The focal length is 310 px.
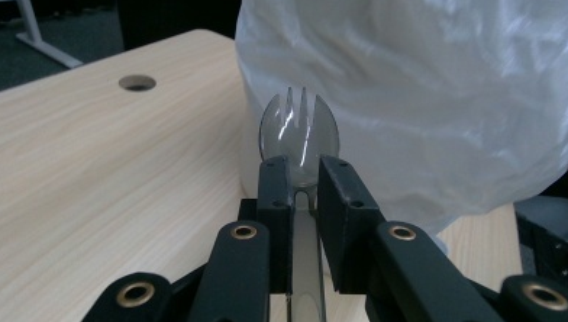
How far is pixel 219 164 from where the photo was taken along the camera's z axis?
1.133ft

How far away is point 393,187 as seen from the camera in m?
0.18

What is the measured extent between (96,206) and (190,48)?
0.37 meters

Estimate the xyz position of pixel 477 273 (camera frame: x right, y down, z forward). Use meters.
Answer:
(0.192, 0.112, 0.315)

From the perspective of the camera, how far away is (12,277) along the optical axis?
0.705 feet

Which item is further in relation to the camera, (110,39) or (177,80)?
(110,39)

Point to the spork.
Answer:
(299, 135)

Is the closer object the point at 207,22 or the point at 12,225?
the point at 12,225

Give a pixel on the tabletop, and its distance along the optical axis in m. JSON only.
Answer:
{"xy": [77, 176], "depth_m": 0.292}

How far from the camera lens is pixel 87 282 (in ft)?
0.73

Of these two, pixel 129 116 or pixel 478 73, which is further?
pixel 129 116

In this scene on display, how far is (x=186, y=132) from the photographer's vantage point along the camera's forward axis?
1.231 feet

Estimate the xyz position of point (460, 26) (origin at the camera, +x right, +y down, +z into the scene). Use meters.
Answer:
(0.077, -0.059, 0.139)

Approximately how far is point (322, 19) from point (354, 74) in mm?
34

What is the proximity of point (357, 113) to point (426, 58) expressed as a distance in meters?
0.04

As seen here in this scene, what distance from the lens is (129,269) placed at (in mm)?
238

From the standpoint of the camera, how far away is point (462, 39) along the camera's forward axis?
0.14m

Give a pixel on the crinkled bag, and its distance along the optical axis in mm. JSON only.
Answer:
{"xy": [431, 89], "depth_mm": 153}

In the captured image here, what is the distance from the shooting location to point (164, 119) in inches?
15.14

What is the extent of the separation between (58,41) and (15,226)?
2028mm
